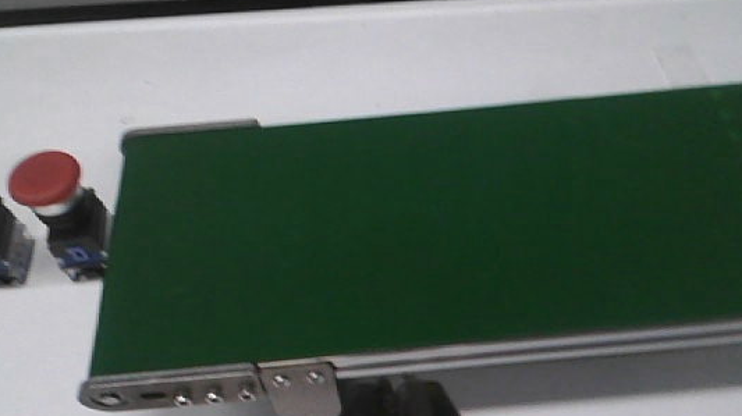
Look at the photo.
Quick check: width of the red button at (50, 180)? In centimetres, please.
3.8
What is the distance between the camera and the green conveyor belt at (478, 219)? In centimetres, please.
35.3
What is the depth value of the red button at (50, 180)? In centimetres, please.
37.1
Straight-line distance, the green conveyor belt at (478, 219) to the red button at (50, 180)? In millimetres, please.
231
